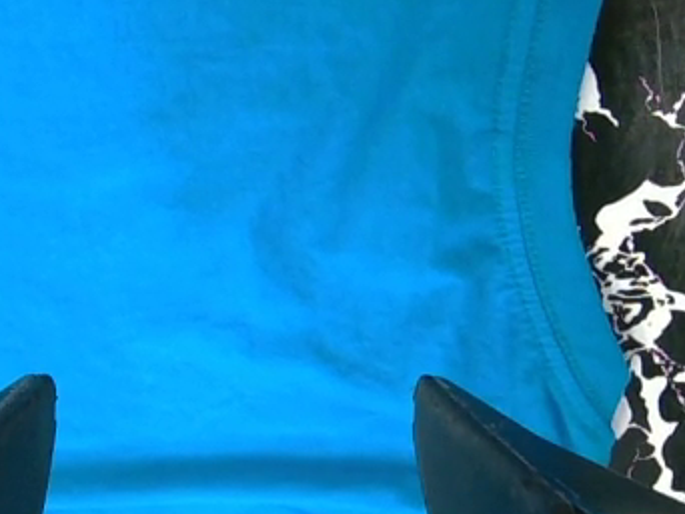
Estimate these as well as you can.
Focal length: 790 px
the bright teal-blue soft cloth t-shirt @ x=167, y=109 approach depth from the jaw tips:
12.1 centimetres
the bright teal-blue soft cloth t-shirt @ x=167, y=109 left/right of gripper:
Left
